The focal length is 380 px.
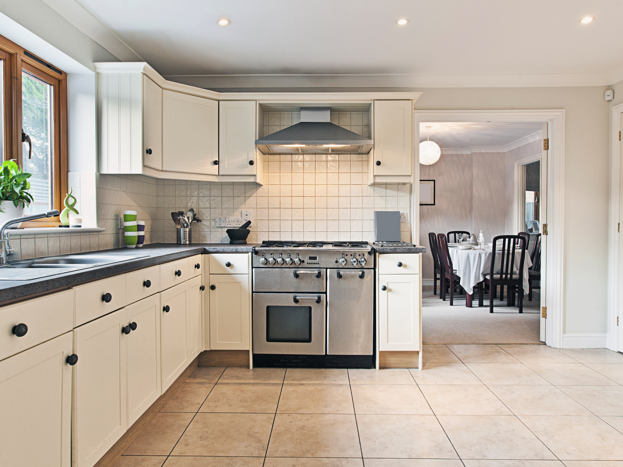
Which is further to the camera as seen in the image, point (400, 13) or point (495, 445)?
point (400, 13)

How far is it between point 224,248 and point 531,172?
18.9ft

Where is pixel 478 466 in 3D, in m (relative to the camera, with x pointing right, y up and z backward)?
(0.75, -1.04, -1.71)

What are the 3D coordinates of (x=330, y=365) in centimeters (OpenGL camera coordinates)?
(14, -100, -289)

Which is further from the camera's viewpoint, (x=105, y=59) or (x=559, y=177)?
(x=559, y=177)

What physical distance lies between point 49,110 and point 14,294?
1.90m

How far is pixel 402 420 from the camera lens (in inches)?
83.3

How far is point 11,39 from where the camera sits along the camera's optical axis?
6.83 feet

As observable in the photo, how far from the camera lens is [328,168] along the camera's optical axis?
3.50 meters

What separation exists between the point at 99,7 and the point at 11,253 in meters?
1.60

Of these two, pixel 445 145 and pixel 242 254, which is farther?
pixel 445 145

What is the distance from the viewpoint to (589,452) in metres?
1.81

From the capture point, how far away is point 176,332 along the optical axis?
7.69ft

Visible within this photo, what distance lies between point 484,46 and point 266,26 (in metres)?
1.62

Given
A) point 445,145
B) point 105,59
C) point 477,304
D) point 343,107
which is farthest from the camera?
point 445,145

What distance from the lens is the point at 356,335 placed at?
2849 millimetres

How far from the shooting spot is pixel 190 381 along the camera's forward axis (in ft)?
8.67

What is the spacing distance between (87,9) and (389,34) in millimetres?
1965

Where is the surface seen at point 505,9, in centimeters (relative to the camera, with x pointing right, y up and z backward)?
(120, 138, -236)

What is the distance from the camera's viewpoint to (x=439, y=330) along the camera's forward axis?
395 cm

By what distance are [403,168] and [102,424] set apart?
2657 mm

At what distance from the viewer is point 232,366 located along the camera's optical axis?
2926 millimetres

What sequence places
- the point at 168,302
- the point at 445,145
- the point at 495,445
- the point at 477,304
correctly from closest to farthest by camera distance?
1. the point at 495,445
2. the point at 168,302
3. the point at 477,304
4. the point at 445,145
